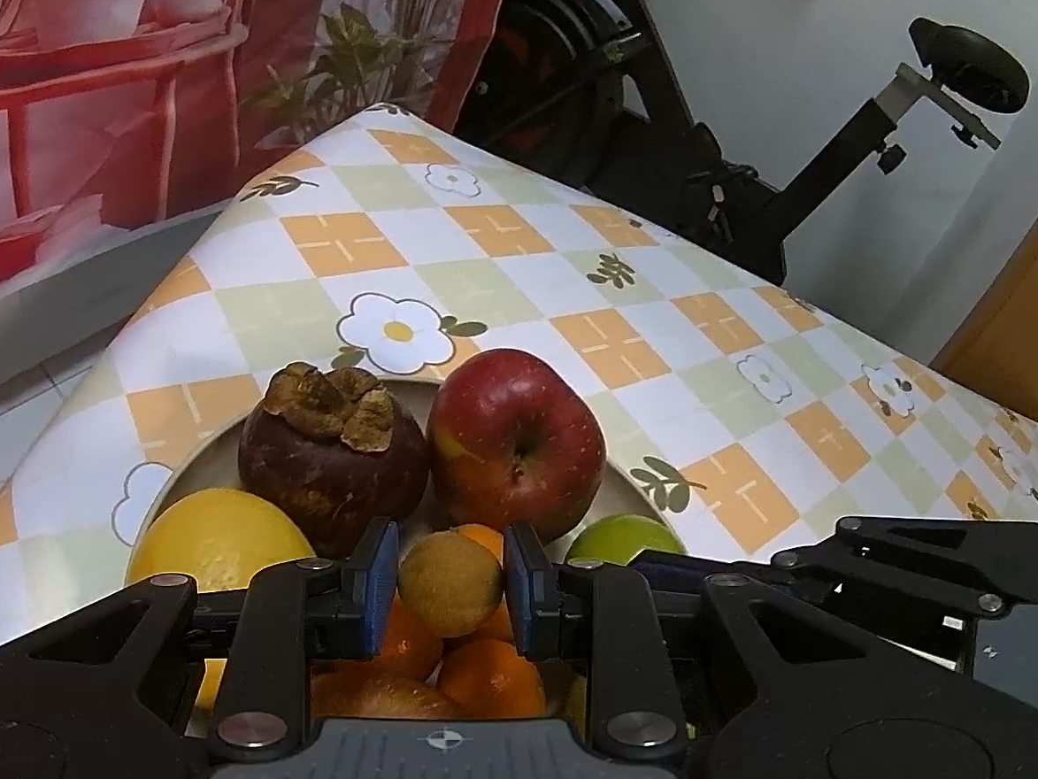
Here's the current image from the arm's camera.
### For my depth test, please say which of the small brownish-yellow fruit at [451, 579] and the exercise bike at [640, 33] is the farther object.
exercise bike

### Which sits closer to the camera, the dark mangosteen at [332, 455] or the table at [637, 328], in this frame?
dark mangosteen

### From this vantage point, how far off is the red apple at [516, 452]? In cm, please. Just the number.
20.5

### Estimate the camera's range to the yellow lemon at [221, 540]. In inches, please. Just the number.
5.9

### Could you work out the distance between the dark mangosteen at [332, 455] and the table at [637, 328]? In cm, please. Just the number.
24.0

